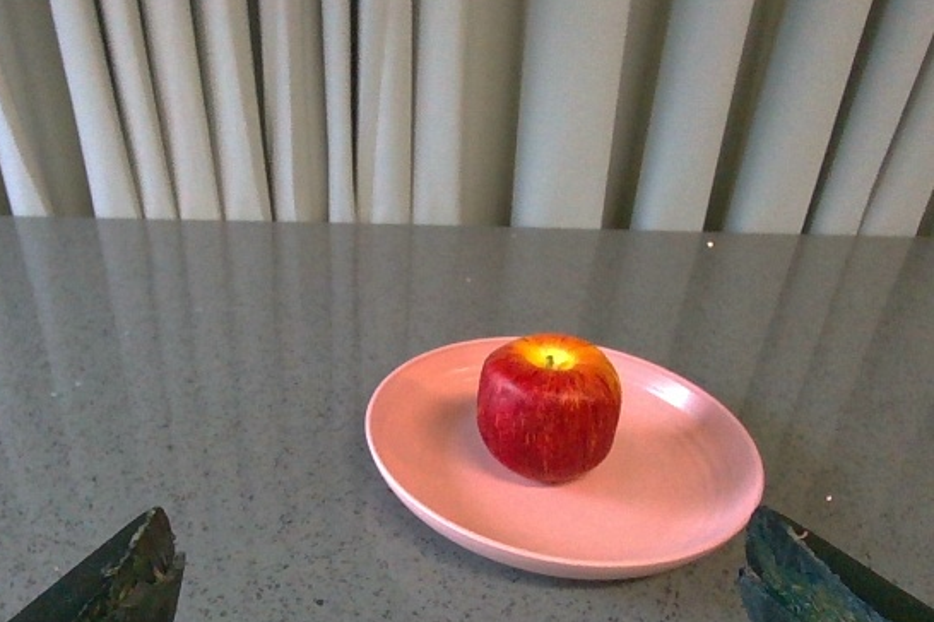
Teleop here, how wide is the apple at (549, 405) so I can set the jaws? Answer in centimeters. -> Approximately 6.6 centimeters.
If I'm looking through this camera, how far away is the plate at (644, 501)? Answer in centimeters. -> Approximately 32.9 centimeters.
i need the depth for the apple at (549, 405)
Answer in centimeters. -> Approximately 30.3 centimeters.
Compute the norm of the vector from the apple at (549, 405) to the plate at (644, 501). Answer in centimeters. -> Approximately 7.5 centimeters.
